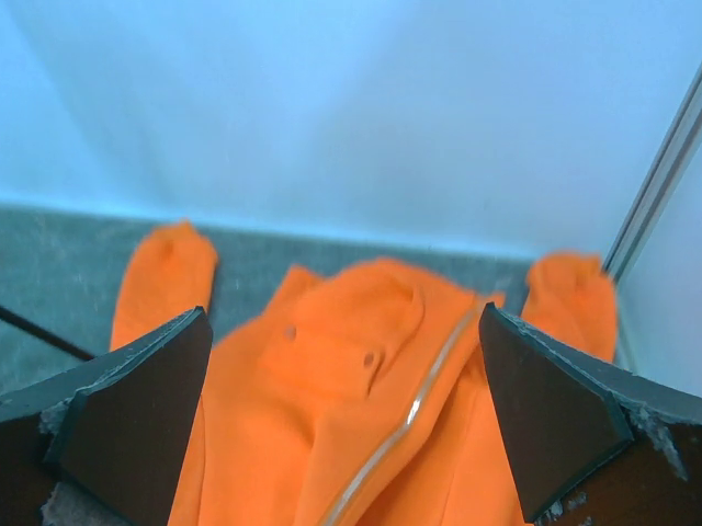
Test item: indicate whether the zipper teeth is located left or right of the gripper. Reply in plain English. The answer is right.
Quick check: fingertips to the zipper teeth, along the approach axis, how far? Reply in plain English. The zipper teeth is 100 millimeters ahead.
